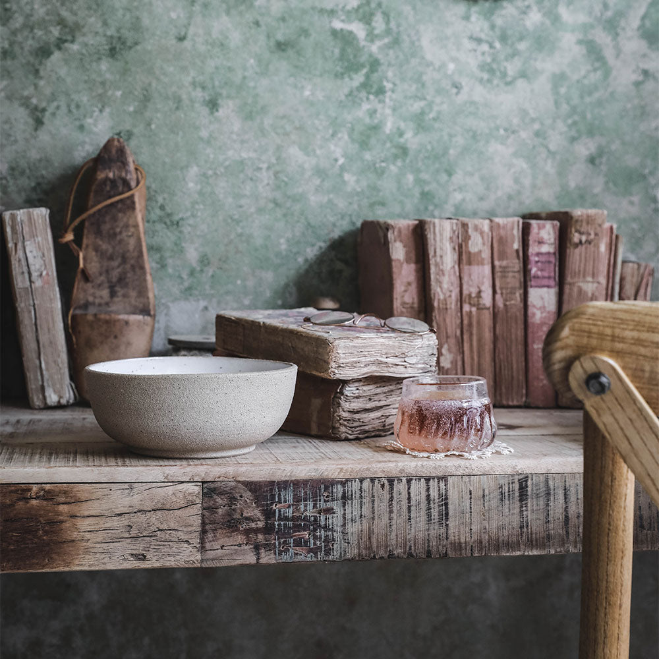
[request] What's the 3D distance the lace coaster at x=472, y=455 to the row of worn books at x=495, y=286? Roughly is fine.
[reply] 0.30 m
[request] Report the longest visible dimension of the round eyeglasses. Roughly is fine.
[reply] 0.12 m
[request] Quick one: the lace coaster or the ceramic speckled bowl, which is bigger?
[reply] The ceramic speckled bowl
[request] Does the glass tumbler fit in 0.039 m of space side to side? (yes/no)
[reply] No
[request] How far is the row of worn books at x=495, y=286 from me, looking through this camera? Roughly is fine.
[reply] 1.25 m
[request] Whats the length of the row of worn books at x=495, y=286
Roughly is fine.
[reply] 0.31 m
[request] Which lies at a shorter distance from the camera: the ceramic speckled bowl or the round eyeglasses?
[reply] The ceramic speckled bowl
[request] How far from the camera would you say the lace coaster is? Roughly is fine.
[reply] 1.01 m
